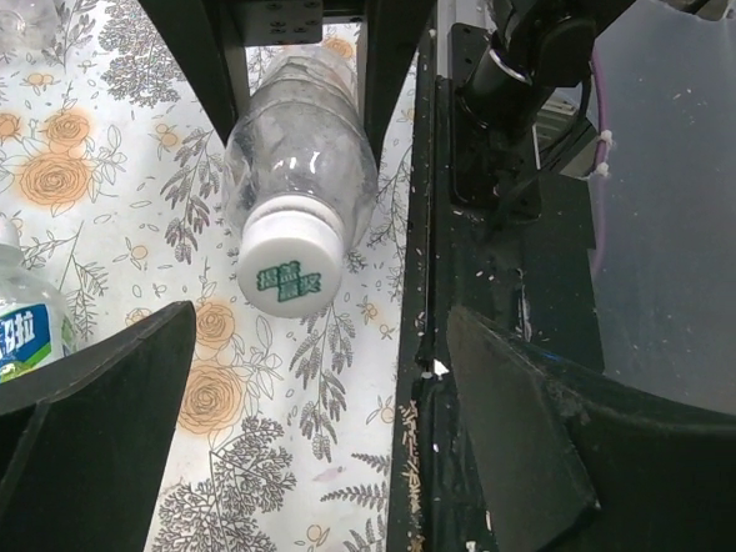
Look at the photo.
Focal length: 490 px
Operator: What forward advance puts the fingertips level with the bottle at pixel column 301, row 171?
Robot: Estimated 4 cm.
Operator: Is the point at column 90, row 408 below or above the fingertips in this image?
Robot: The point at column 90, row 408 appears below the fingertips in the image.
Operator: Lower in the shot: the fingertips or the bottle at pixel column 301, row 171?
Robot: In the shot, the fingertips appear lower than the bottle at pixel column 301, row 171.
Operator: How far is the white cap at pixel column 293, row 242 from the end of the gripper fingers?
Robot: That's about 3 cm.
